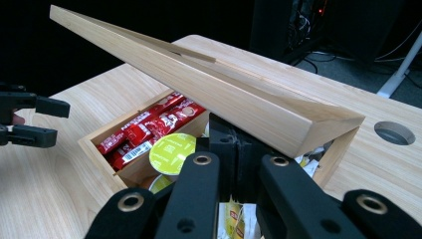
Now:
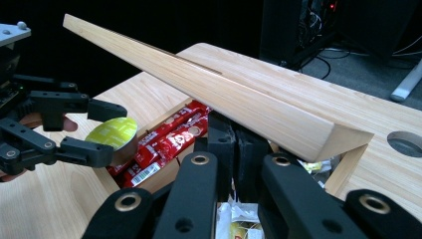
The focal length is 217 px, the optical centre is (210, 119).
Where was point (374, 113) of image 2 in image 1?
[362, 104]
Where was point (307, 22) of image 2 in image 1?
[296, 24]
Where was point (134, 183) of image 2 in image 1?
[126, 160]
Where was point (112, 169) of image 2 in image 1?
[102, 148]
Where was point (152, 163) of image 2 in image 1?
[145, 142]
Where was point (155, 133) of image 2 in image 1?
[148, 113]
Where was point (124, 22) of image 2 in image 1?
[115, 11]
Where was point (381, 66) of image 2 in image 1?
[364, 70]
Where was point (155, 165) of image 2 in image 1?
[147, 143]
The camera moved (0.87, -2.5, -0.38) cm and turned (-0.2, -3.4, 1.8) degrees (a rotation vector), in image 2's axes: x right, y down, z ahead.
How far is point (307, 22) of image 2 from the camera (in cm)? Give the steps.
Same point in image 1: (296, 24)
Lens distortion: small
With the camera's turn undone = (296, 24) rotated by (0.2, 3.4, -1.8) degrees = (308, 18)
Disparity in y = 18 − 22 = -4 px, too small to triangulate
Depth ≈ 154.9 cm
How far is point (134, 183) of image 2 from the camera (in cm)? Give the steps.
Same point in image 1: (126, 160)
Lens distortion: small
With the camera's turn undone = (126, 160) rotated by (0.2, 3.4, -1.8) degrees = (142, 161)
Disparity in y = 161 − 183 = -22 px
Pixels from centre = 161 − 119 = 42 px
Depth = (focal length × move down − pixels from centre × move ahead) ÷ disparity = (217 × (-2.5) − 42 × (-0.38)) ÷ (-22) = (-542.5 − (-15.96)) ÷ (-22) = -526.54 ÷ (-22) = 23.9 cm
